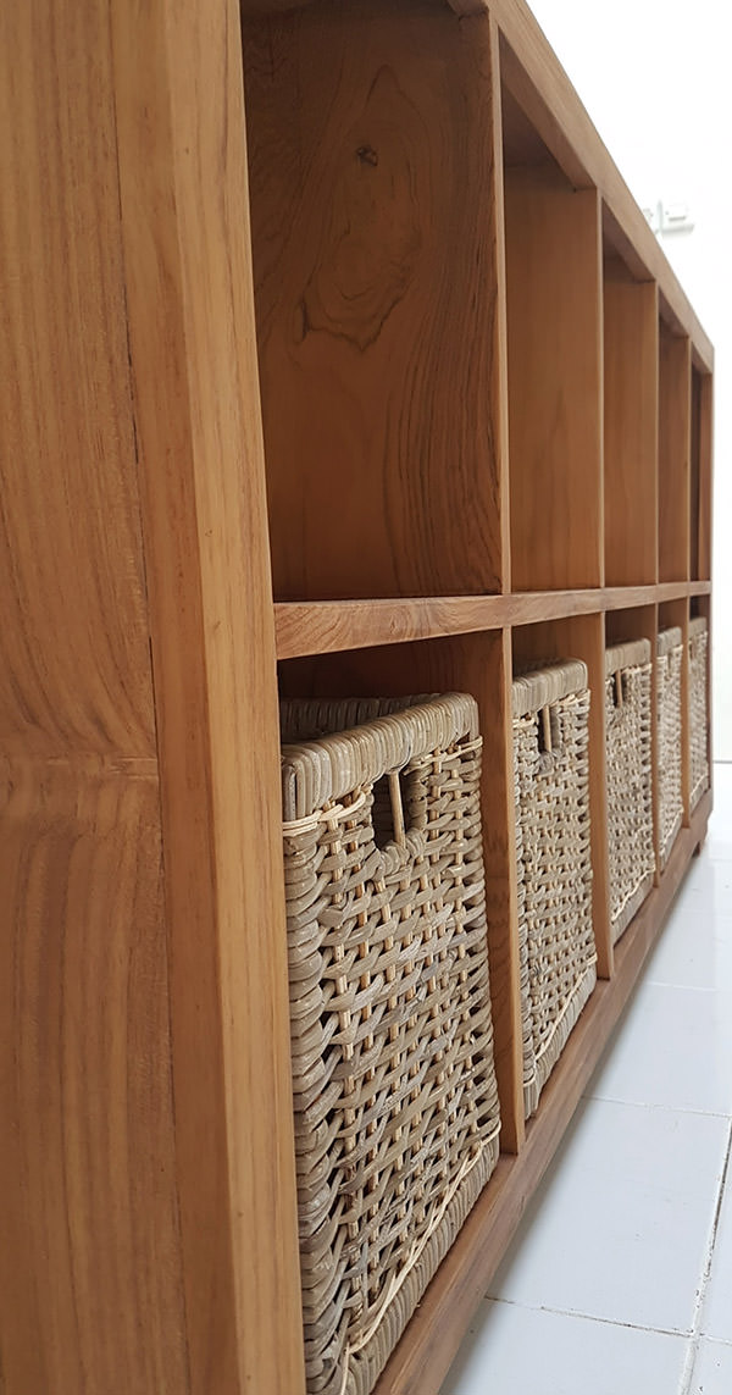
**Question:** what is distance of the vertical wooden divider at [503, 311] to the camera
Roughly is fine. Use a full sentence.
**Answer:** The camera depth at the vertical wooden divider at [503, 311] is 118 centimeters.

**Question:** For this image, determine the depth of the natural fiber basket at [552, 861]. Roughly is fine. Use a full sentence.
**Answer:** The natural fiber basket at [552, 861] has a depth from the camera of 134 centimeters.

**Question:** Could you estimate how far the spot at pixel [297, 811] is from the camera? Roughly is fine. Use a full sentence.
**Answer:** Relative to the camera, the spot at pixel [297, 811] sits at a depth of 91 centimeters.

